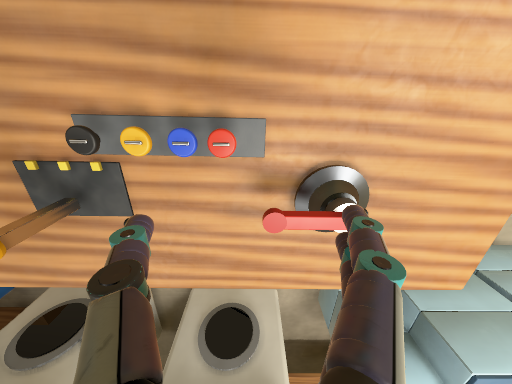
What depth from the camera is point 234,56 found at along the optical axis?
0.299 metres

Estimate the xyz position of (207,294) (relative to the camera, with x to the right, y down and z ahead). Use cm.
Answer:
(-38.7, 81.7, 150.4)

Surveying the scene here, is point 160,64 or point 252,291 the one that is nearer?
point 160,64

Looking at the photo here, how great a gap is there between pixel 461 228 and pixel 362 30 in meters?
0.478

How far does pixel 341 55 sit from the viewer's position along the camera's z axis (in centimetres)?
30.0

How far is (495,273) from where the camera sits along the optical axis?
1.177m

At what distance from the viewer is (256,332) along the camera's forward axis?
4.059 feet

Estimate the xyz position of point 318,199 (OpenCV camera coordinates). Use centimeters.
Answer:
(11.8, 1.4, 35.6)

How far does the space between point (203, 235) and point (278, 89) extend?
1.108 ft

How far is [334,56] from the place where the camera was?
0.987 feet

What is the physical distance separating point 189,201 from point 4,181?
0.367 metres

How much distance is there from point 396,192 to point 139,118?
1.708ft

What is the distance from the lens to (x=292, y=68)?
1.006 feet

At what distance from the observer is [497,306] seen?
3.267ft

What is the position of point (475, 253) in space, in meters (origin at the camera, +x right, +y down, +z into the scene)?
(0.542, 0.152, 0.466)

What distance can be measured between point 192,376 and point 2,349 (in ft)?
3.560

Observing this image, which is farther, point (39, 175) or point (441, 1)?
point (39, 175)

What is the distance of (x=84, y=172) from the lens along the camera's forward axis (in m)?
0.368

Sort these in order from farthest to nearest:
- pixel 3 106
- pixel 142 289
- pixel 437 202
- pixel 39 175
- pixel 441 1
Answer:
pixel 437 202
pixel 39 175
pixel 3 106
pixel 441 1
pixel 142 289

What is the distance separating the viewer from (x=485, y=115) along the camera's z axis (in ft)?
1.110

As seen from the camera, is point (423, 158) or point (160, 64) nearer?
point (160, 64)

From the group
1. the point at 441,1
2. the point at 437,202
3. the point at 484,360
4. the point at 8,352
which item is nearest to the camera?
the point at 441,1

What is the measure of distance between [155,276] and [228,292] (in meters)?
1.198
